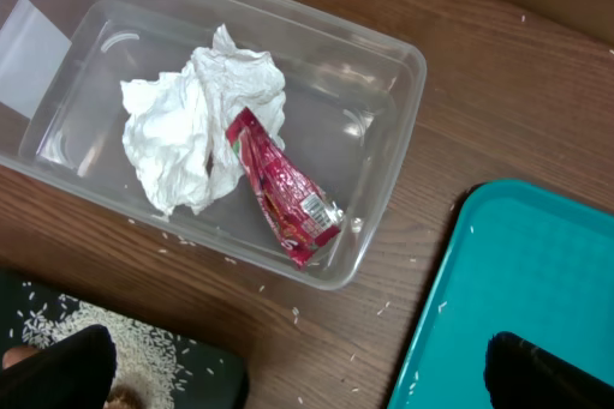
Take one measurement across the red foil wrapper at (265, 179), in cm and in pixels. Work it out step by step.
Real size ~ 12.8 cm
Edges: (226, 135), (324, 244)
Apparent size = sqrt((324 - 226)**2 + (244 - 135)**2) = 147 px
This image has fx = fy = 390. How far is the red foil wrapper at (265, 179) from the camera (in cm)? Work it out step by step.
Depth = focal length * real size / apparent size = 390 * 12.8 / 147 = 34.0 cm
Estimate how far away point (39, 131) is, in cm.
36.8
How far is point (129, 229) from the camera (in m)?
0.362
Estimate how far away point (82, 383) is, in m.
0.082
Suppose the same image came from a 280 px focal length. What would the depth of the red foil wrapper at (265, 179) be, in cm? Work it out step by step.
Depth = focal length * real size / apparent size = 280 * 12.8 / 147 = 24.4 cm
